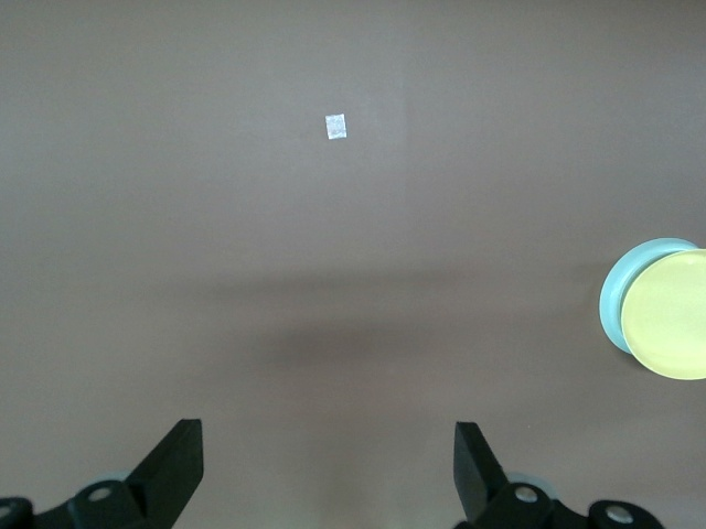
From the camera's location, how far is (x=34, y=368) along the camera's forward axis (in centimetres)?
59.6

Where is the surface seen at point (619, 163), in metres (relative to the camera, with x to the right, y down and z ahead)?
(0.361, -0.145, 0.583)

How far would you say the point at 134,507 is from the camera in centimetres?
10.1

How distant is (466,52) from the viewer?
0.547 meters

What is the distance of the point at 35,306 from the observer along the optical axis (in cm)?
58.0

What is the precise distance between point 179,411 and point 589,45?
75.4 cm

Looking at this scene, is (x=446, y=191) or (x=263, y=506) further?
(x=263, y=506)

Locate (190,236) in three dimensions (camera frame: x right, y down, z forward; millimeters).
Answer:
(-223, -44, 573)

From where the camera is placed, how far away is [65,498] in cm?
63.4

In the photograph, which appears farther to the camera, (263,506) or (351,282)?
(263,506)

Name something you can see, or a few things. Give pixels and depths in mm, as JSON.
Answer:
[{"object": "yellow plate", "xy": [670, 314], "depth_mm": 568}]

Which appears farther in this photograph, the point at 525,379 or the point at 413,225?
the point at 525,379

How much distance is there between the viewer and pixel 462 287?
604mm

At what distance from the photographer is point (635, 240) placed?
0.605 metres

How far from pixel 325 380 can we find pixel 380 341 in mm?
98

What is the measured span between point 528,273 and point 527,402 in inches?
7.85

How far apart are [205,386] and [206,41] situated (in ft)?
1.516

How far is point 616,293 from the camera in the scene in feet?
1.951
